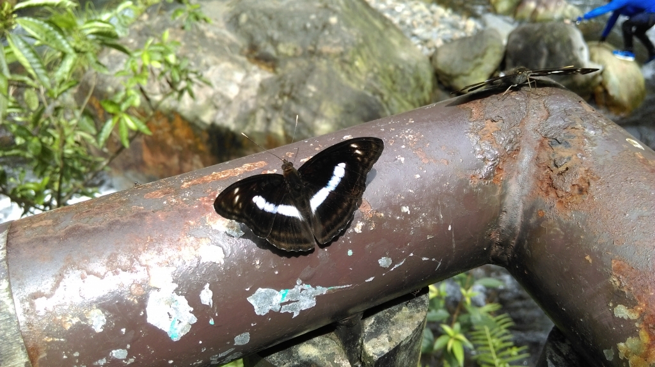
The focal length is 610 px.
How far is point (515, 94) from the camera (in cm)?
56.2
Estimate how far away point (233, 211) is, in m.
0.475
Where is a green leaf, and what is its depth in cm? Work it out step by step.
Pixel: (45, 34)
Opposite edges: (18, 18), (74, 52)
Apparent size = sqrt((74 - 18)^2 + (52 - 18)^2) = 66 px
True size ≈ 7.5 cm
Depth = focal length * true size / apparent size = 610 * 7.5 / 66 = 69.3 cm
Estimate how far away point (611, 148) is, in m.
0.508
